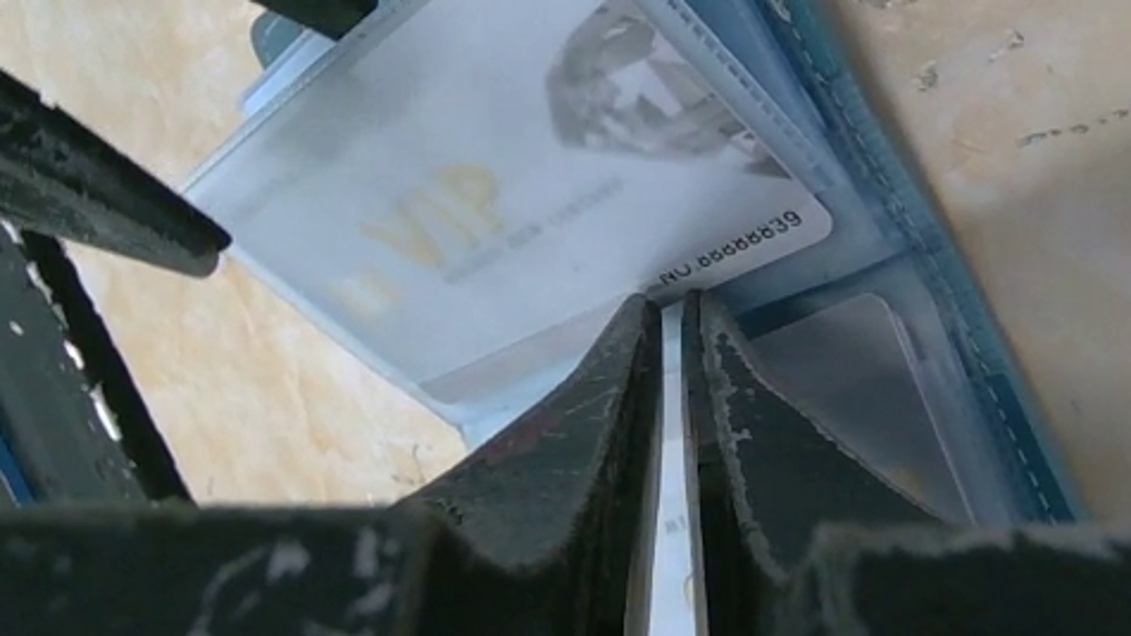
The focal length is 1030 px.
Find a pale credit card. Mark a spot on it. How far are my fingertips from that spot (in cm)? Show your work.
Where the fingertips would meet: pixel (673, 314), depth: about 14.9 cm
Pale credit card: pixel (508, 170), depth: about 13.4 cm
Ahead = object depth - fingertip depth = 13.4 - 14.9 = -1.5 cm
Right of the fingertips: about -2.1 cm
Down from the fingertips: about -2.1 cm
Distance = sqrt(ahead^2 + right^2 + down^2) = sqrt((-1.5)^2 + (-2.1)^2 + (-2.1)^2) = 3.3 cm
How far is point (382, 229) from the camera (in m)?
0.15
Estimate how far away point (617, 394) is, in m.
0.10
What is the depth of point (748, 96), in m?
0.12
